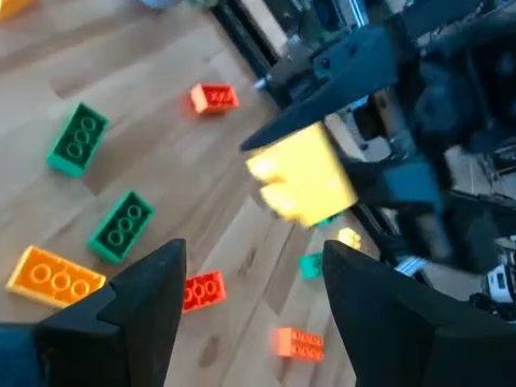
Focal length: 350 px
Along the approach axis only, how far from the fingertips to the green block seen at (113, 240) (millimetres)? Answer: Roughly 191mm.
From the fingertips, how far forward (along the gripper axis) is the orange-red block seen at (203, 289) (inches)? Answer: Roughly 8.4in.
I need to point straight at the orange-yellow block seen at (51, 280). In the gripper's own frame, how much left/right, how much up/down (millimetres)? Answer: 150mm to the left; 98mm down.
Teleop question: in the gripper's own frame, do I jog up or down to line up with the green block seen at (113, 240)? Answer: Down.
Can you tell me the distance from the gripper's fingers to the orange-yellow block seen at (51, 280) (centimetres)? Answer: Roughly 22.4cm.
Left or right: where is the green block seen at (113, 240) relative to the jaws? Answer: Left.
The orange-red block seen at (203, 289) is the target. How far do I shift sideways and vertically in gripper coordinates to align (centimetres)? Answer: 3.8cm to the left; 16.0cm down.
